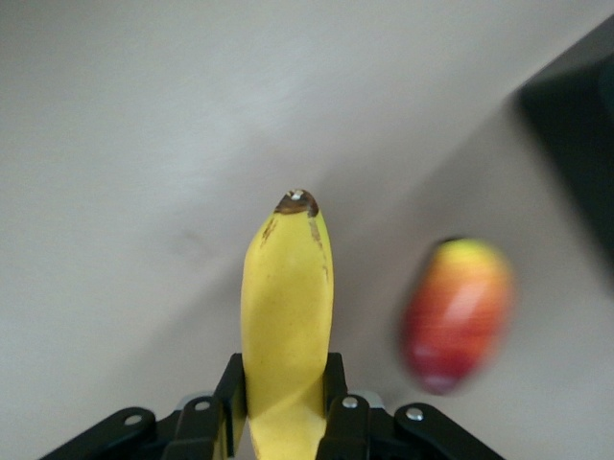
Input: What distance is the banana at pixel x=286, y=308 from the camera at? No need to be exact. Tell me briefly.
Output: 0.14 m, roughly.
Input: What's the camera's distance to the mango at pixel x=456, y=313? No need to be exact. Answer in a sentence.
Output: That's 0.26 m.
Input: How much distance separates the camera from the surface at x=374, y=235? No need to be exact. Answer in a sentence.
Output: It's 0.30 m away.
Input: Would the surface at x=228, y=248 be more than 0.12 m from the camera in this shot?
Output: Yes
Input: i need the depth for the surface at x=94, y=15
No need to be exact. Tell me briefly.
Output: Close to 0.25 m.
